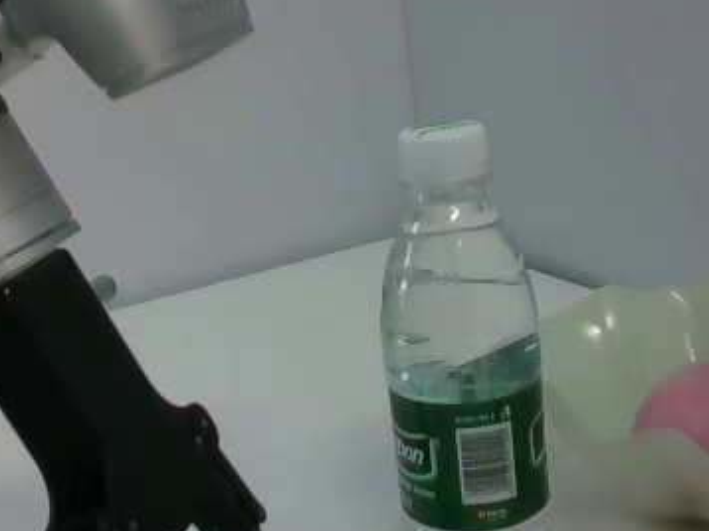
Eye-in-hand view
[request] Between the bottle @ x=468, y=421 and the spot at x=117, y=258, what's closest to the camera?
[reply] Looking at the bottle @ x=468, y=421 and the spot at x=117, y=258, what sits nearer the lens is the bottle @ x=468, y=421.
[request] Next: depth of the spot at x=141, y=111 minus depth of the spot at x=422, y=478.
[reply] Seen from the camera, the spot at x=141, y=111 lies further off than the spot at x=422, y=478 by about 41.1 centimetres.
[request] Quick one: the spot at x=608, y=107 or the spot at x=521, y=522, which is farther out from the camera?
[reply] Of the spot at x=521, y=522 and the spot at x=608, y=107, the one with the larger depth is the spot at x=608, y=107.
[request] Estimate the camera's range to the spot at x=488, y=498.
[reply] From the viewpoint of this photo, the spot at x=488, y=498 is 45.0 centimetres away.
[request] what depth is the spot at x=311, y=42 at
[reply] Relative to the camera, the spot at x=311, y=42 sits at a depth of 92.0 centimetres.
